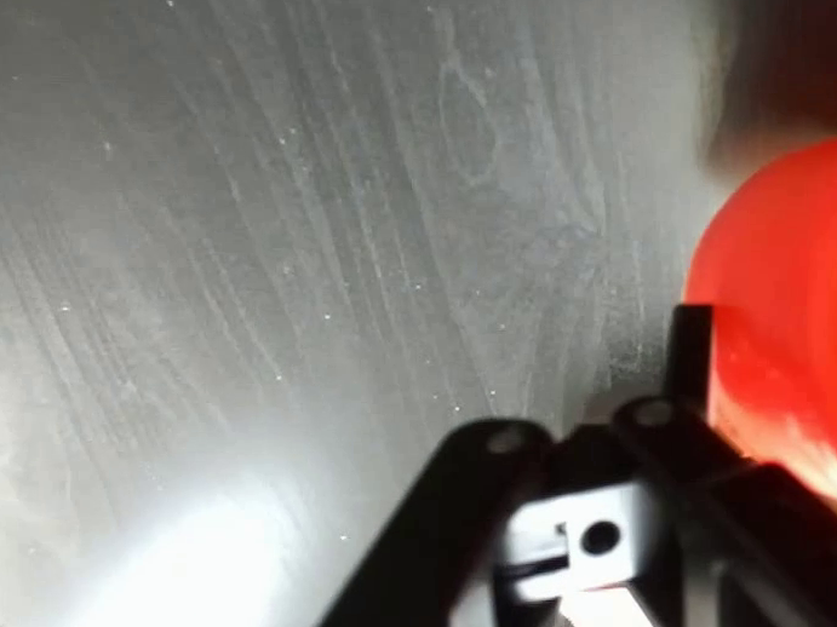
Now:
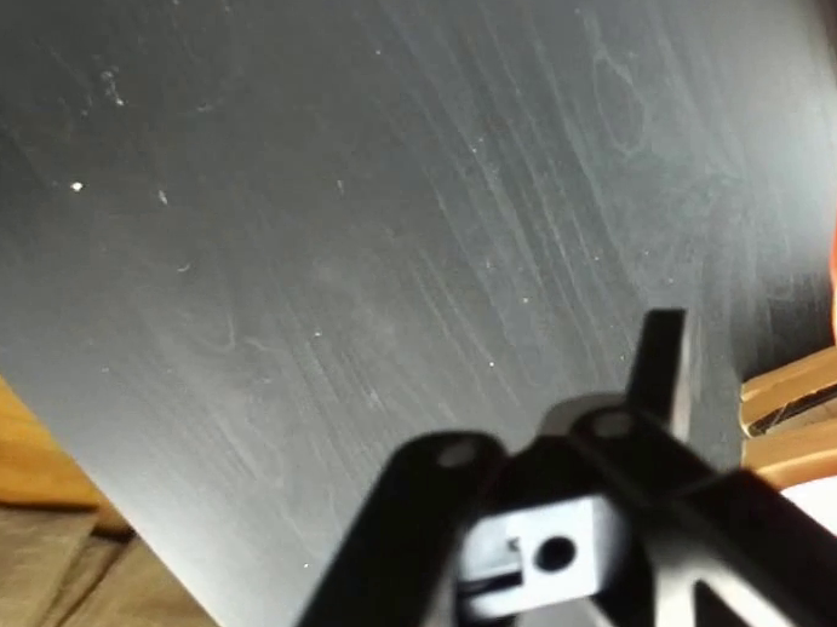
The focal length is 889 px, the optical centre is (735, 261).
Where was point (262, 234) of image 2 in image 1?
[1, 183]
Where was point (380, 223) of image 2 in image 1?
[156, 199]
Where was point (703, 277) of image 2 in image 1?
[540, 330]
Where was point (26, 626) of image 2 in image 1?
out of view
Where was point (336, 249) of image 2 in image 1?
[96, 218]
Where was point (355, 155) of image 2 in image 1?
[130, 116]
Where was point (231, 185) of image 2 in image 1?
out of view
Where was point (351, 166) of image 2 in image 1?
[124, 128]
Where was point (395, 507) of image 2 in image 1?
on the gripper
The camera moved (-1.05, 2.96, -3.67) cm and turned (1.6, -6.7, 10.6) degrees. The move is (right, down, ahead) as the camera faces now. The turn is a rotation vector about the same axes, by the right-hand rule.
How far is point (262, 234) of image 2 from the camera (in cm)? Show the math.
Match in image 1: (1, 183)
Lens distortion: small
Without the rotation = (1, 183) rotated by (-1.6, 6.7, -10.6) degrees = (161, 329)
Disparity in x = 161 - 262 = -101 px
Pixels from centre = 161 - 735 = -574 px
Depth = (focal length * move right - pixels from centre * move ahead) / disparity = (889 * (-1.05) - (-574) * (-3.67)) / (-101) = (-933.45 - 2106.58) / (-101) = -3040.03 / (-101) = 30.1 cm
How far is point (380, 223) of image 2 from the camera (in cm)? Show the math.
Match in image 1: (156, 199)
Lens distortion: small
Without the rotation = (156, 199) rotated by (-1.6, 6.7, -10.6) degrees = (294, 318)
Disparity in y = 318 - 223 = 95 px
Pixels from centre = 318 - 261 = 57 px
Depth = (focal length * move down - pixels from centre * move ahead) / disparity = (889 * 2.96 - 57 * (-3.67)) / 95 = (2631.44 - (-209.19)) / 95 = 2840.63 / 95 = 29.9 cm
